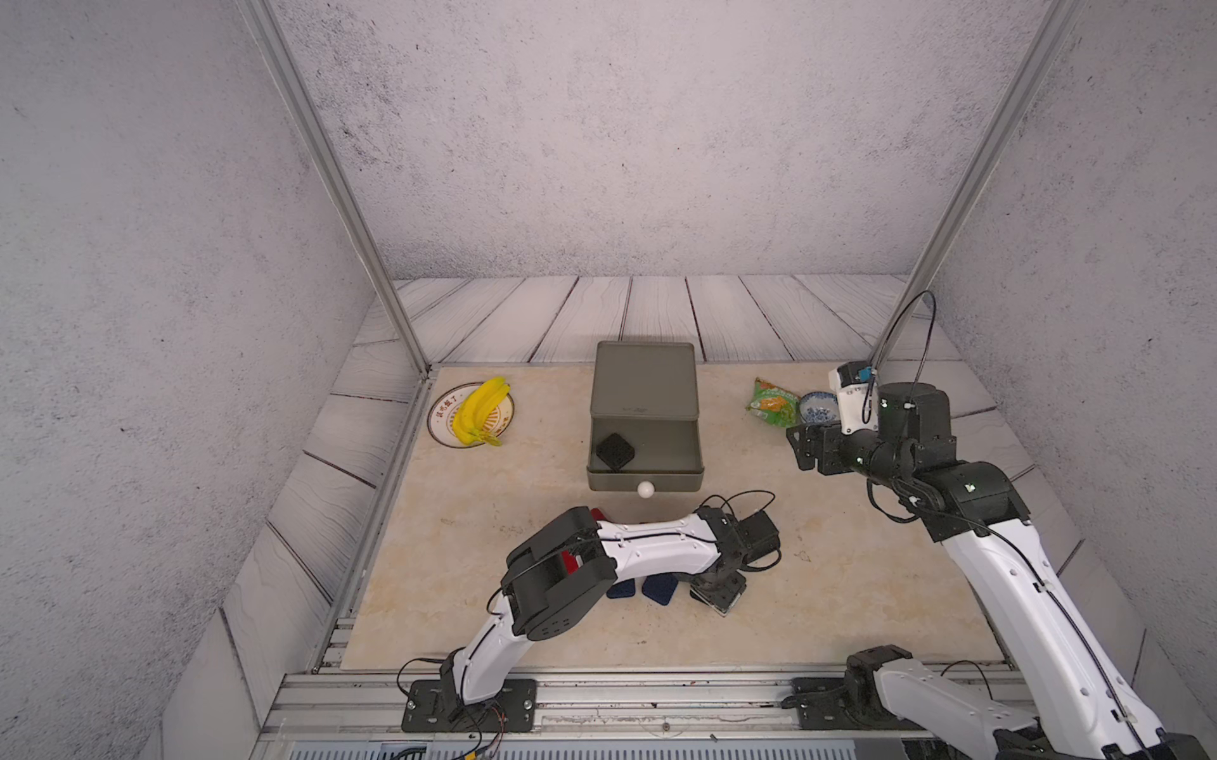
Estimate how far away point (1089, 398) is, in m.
0.699
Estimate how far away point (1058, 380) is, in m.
0.746
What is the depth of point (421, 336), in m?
1.203
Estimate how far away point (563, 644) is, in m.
0.817
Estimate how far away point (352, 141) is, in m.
0.860
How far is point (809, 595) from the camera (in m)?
0.869
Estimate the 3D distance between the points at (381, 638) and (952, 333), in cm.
123.6
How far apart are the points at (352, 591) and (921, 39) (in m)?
1.351
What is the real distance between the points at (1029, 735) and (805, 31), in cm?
95.0
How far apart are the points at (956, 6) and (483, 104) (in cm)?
75.3
